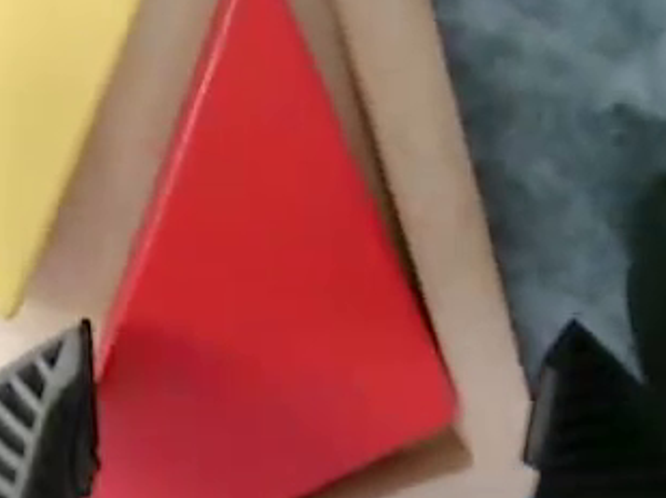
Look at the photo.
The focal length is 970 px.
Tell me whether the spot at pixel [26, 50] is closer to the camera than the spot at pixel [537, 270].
yes
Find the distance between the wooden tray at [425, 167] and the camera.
12.7 cm
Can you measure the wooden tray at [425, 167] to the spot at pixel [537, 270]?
2.7 cm
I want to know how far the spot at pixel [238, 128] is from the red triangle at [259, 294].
2.2 cm
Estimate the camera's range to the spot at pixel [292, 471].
13.6 cm
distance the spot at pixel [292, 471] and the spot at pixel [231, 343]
2.2 cm
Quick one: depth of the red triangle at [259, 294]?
12.6 cm
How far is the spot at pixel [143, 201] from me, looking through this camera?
12.5 cm
